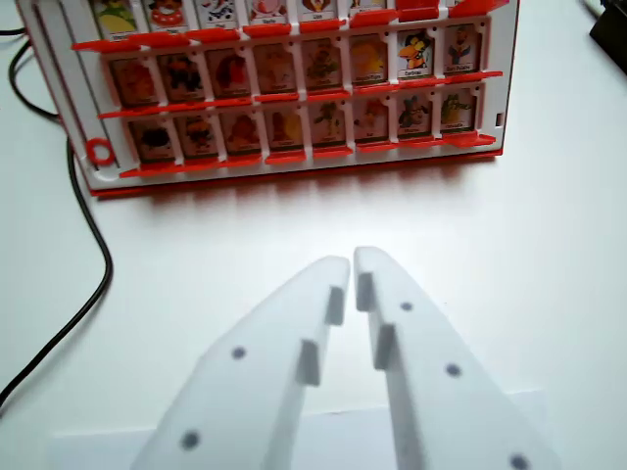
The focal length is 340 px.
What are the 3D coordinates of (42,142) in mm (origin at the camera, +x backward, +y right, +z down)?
(-277, -224, -68)

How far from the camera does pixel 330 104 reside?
23.6 centimetres

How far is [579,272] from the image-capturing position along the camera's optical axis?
227 mm

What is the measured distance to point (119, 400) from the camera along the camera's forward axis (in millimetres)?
204

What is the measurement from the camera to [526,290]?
0.732 ft

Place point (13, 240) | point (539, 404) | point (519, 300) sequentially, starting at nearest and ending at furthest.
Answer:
point (539, 404), point (519, 300), point (13, 240)

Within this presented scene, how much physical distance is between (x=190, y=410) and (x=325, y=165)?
0.214 meters

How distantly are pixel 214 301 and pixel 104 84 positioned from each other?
0.517 feet

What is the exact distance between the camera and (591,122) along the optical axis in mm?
272

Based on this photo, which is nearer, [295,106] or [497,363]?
[497,363]

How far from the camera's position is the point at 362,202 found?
0.250 m

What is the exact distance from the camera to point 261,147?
24.6 cm

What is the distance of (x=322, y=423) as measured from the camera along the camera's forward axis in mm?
196

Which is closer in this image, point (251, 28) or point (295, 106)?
point (251, 28)

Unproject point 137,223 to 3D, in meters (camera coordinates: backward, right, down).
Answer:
(-0.248, -0.131, -0.001)

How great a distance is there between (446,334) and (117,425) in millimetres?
216

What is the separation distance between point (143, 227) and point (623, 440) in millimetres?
331

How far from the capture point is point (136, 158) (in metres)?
0.243

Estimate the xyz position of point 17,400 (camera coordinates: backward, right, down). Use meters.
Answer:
(-0.204, -0.184, 0.108)

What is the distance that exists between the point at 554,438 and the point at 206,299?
0.223 m

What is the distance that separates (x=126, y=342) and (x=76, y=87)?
16.7 cm

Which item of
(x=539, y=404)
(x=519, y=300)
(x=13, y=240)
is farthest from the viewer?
(x=13, y=240)

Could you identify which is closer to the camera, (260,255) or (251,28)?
(251,28)
